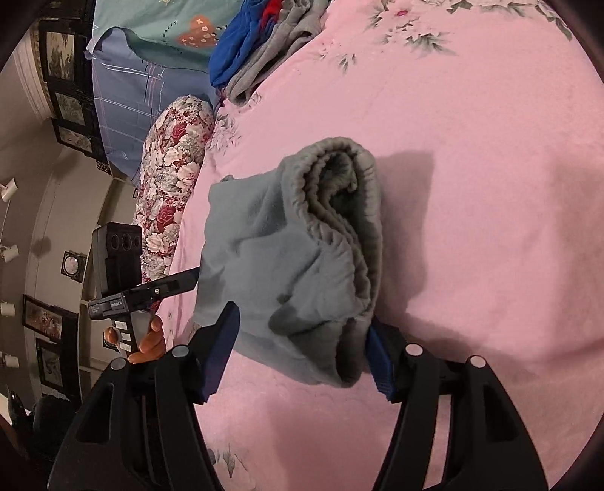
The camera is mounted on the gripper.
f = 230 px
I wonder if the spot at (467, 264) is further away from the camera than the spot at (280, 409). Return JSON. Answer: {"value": false}
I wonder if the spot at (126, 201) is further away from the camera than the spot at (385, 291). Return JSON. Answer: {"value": true}
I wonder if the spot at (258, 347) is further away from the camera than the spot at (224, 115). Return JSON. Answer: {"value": false}
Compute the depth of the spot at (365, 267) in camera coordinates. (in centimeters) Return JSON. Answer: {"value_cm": 10.0}
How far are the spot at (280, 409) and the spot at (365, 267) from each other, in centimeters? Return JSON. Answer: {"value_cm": 11.9}
